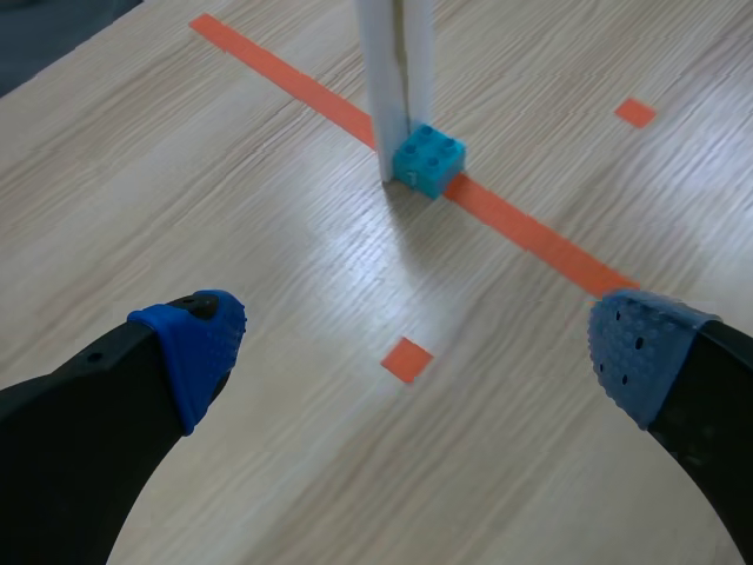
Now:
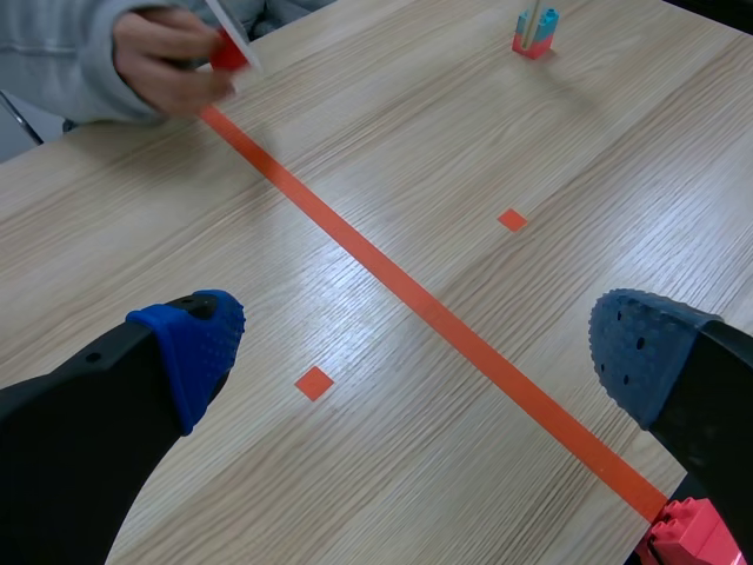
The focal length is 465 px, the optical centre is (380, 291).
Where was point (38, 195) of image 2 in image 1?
[14, 156]
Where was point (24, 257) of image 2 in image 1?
[9, 235]
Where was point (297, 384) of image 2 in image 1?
[384, 363]
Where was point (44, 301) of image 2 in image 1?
[41, 288]
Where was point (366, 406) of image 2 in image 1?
[484, 385]
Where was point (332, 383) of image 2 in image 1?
[431, 357]
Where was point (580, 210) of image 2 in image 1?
[728, 87]
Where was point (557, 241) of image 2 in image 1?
[703, 134]
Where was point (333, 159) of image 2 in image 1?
hidden
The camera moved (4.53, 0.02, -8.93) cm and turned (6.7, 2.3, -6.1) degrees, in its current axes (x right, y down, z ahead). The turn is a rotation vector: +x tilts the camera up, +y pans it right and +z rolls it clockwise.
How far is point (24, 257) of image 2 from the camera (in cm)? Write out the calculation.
Match in image 1: (9, 235)
Lens distortion: small
With the camera's turn undone = (9, 235) rotated by (-6.7, -2.3, 6.1) degrees = (-12, 248)
Disparity in x = -12 − 24 = -36 px
Pixels from centre = -12 − 380 = -392 px
Depth = (focal length × move right − pixels from centre × move ahead) / disparity = (465 × 4.53 − (-392) × (-8.93)) / (-36) = (2106.45 − 3500.56) / (-36) = -1394.11 / (-36) = 38.7 cm
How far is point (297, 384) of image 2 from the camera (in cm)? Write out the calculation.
Match in image 1: (384, 363)
Lens distortion: small
With the camera's turn undone = (384, 363) rotated by (-6.7, -2.3, 6.1) degrees = (354, 419)
Disparity in x = 354 − 297 = 57 px
Pixels from centre = 354 − 380 = -26 px
Depth = (focal length × move right − pixels from centre × move ahead) / disparity = (465 × 4.53 − (-26) × (-8.93)) / 57 = (2106.45 − 232.18) / 57 = 1874.27 / 57 = 32.9 cm
